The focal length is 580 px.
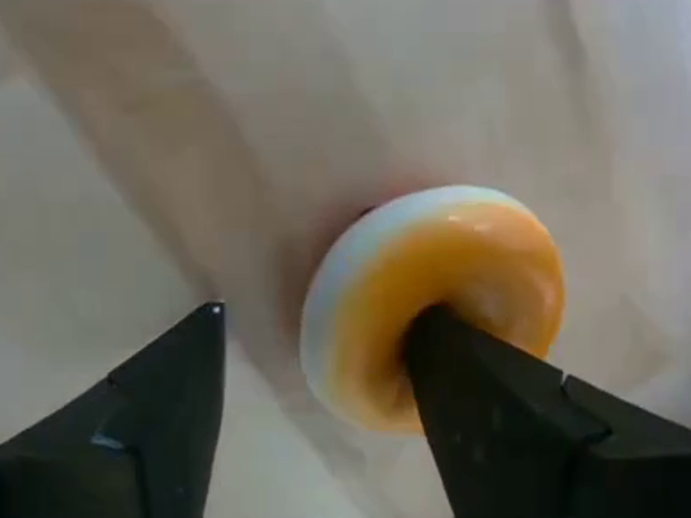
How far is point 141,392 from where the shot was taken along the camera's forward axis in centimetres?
6.8

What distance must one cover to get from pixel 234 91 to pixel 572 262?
0.084 metres

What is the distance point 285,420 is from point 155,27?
8.3cm

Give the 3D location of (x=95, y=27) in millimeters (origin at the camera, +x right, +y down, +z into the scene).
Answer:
(-37, -34, 80)

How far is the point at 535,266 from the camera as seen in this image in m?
0.110

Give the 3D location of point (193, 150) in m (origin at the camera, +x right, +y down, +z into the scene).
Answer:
(-0.025, -0.018, 0.093)

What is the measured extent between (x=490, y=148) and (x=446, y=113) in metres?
0.013

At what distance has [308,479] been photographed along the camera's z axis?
13.6cm

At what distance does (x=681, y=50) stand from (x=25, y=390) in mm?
141

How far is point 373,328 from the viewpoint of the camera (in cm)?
10.3

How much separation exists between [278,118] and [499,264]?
46 millimetres

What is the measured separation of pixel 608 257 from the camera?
0.448 ft

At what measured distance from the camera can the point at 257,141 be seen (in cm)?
9.6

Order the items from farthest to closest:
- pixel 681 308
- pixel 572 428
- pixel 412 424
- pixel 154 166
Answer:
pixel 681 308
pixel 412 424
pixel 154 166
pixel 572 428

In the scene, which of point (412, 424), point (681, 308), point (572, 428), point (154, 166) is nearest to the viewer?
point (572, 428)

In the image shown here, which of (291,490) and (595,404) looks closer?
(595,404)

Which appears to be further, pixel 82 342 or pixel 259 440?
pixel 259 440

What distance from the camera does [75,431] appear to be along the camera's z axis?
0.192 feet

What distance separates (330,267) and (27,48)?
5.9 centimetres

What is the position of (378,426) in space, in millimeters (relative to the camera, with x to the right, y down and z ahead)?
(6, 32, 115)

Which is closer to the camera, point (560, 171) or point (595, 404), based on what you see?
point (595, 404)

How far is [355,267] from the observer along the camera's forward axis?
100mm

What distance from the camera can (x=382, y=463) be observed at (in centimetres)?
14.2
